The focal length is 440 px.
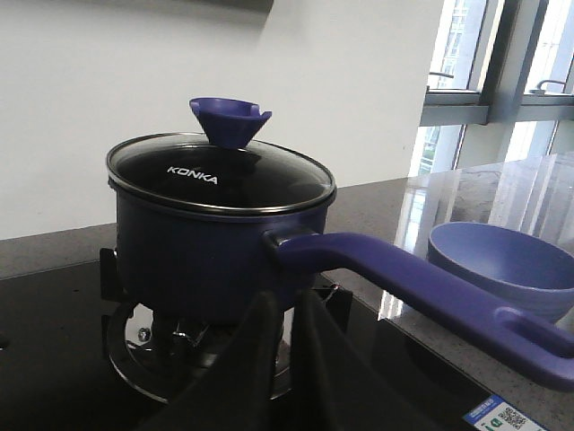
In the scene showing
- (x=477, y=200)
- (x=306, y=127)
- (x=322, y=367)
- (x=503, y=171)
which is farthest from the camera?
(x=503, y=171)

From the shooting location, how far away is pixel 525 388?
367 mm

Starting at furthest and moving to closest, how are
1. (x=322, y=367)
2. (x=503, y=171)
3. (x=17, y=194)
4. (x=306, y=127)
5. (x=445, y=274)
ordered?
(x=503, y=171) → (x=306, y=127) → (x=17, y=194) → (x=445, y=274) → (x=322, y=367)

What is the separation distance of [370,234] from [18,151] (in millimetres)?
443

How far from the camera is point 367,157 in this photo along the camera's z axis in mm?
832

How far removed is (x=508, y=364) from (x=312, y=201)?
0.152 m

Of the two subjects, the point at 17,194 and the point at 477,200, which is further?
the point at 477,200

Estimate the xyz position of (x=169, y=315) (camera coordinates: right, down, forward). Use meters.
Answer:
(-0.077, 0.077, 0.289)

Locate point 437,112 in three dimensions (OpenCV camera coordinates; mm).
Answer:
(507, -287, 1503)

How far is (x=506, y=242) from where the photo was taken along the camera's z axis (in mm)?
496

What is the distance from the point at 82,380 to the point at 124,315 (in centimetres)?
6.8

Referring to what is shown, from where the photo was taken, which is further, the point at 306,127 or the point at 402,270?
the point at 306,127

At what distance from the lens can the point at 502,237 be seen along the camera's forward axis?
497mm

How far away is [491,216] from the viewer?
0.743m

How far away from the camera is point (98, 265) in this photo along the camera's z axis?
46.6 centimetres

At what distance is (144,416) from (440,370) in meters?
0.237

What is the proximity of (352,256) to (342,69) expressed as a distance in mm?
550

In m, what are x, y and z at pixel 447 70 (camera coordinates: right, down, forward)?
(0.582, -0.461, 1.616)

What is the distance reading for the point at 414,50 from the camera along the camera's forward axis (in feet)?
2.660

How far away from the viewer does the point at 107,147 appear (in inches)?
21.10

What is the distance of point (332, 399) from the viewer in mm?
63

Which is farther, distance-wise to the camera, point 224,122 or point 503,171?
point 503,171

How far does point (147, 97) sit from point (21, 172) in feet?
0.536
